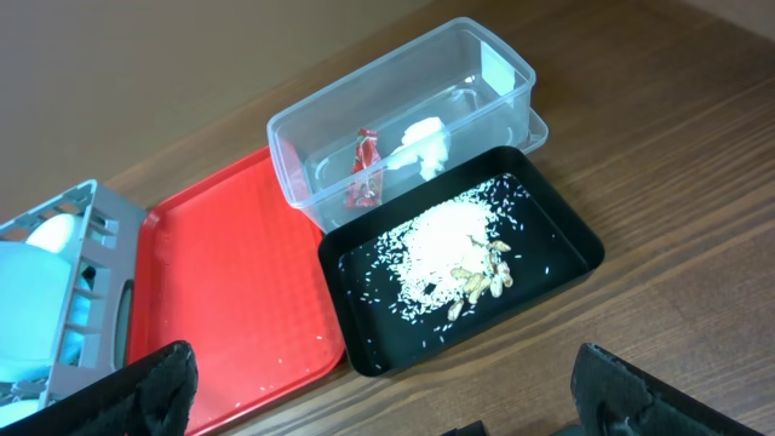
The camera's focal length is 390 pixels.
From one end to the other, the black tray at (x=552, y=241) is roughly 27.0 centimeters.
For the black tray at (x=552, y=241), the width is 18.3 centimeters.
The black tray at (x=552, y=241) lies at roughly 42.2 centimeters from the camera.
